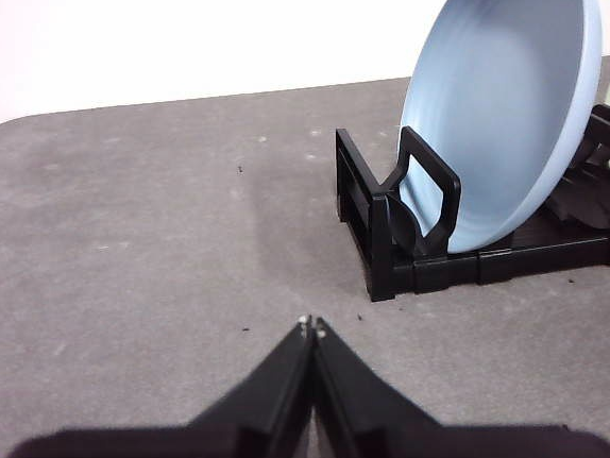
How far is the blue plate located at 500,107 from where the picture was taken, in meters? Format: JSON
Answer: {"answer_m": 0.322}
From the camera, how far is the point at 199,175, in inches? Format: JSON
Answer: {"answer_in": 19.7}
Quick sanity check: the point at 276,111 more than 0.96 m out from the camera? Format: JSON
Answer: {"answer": false}
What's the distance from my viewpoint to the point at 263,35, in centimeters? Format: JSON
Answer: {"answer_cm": 71.5}
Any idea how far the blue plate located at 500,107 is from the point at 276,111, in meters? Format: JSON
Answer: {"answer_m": 0.381}
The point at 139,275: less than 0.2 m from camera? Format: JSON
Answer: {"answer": false}
